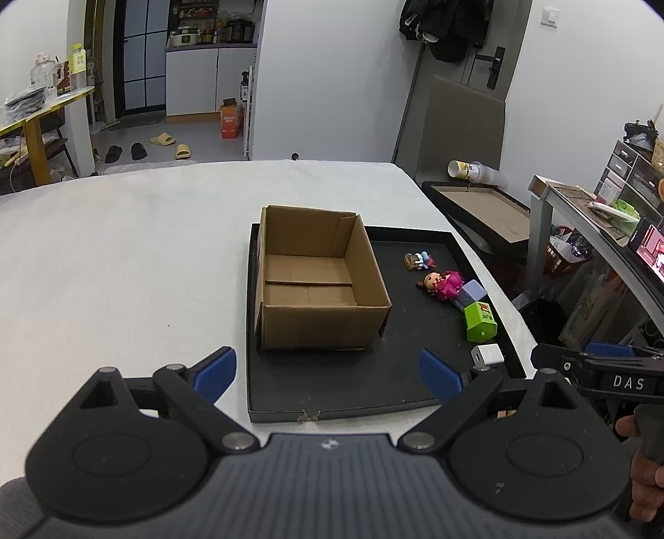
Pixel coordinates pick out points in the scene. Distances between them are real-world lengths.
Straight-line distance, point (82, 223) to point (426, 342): 76cm.
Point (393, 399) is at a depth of 38cm.
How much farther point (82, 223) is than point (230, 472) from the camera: 49cm.
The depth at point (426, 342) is 46cm.
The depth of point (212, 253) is 53cm.
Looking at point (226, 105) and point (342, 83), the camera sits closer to point (342, 83).
